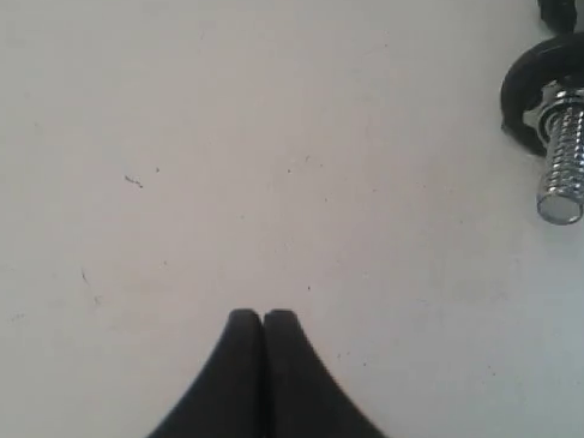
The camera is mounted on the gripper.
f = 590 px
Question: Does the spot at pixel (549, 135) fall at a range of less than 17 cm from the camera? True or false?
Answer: false

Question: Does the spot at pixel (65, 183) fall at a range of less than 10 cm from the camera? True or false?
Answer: false

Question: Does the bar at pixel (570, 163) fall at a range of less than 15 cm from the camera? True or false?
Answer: false

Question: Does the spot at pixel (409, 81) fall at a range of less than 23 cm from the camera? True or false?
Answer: false

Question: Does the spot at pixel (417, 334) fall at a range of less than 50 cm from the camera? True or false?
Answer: true

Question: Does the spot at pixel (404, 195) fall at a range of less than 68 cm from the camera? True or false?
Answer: true

